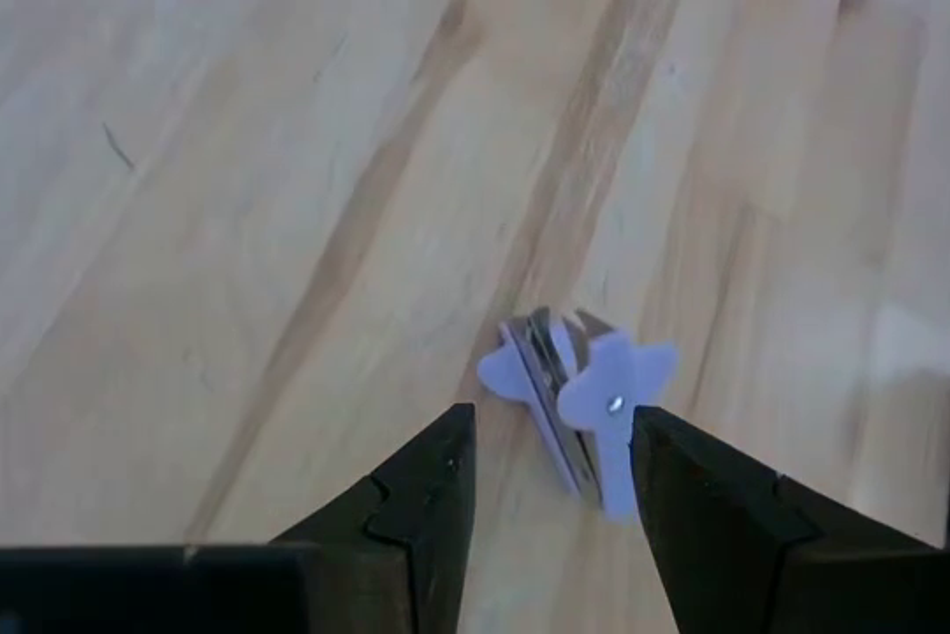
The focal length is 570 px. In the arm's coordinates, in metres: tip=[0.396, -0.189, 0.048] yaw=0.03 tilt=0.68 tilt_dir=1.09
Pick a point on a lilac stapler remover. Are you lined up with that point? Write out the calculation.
Lilac stapler remover: at (584, 416)
Going straight down, the gripper lands at: (471, 433)
Gap right in the image ≈ 0.015 m
Gap up in the image ≈ 0.003 m
Image right, in the arm's axes = (cos(yaw), sin(yaw)) = (cos(0.03), sin(0.03)) = (1.000, 0.030)
Image up, in the arm's axes = (-sin(yaw), cos(yaw)) = (-0.030, 1.000)
Move = gap right * image right + gap up * image up = 0.015 * (1.000, 0.030) + 0.003 * (-0.030, 1.000) = (0.015, 0.003) m
Target = tip + move = (0.396, -0.189) + (0.015, 0.003) = (0.411, -0.186) m
Distance to move = sqrt(0.015^2 + 0.003^2) = 0.015 m
Lined up (within 0.02 m)? 0.015 < 0.02, so yes
